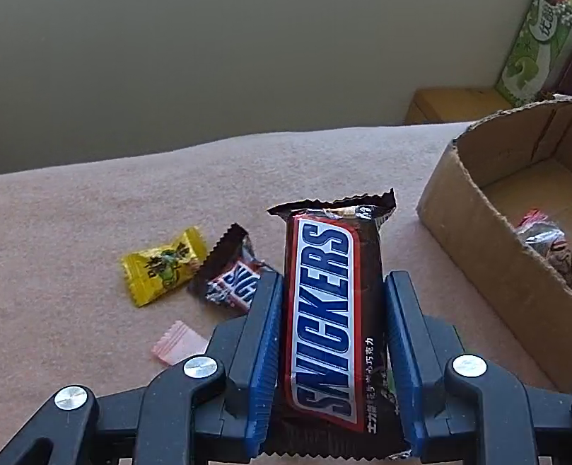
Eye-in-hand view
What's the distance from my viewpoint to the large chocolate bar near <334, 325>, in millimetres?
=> Looks like 106 millimetres.
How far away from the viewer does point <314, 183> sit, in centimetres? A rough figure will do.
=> Looks like 27 centimetres.
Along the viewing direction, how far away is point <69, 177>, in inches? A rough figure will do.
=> Maybe 10 inches.
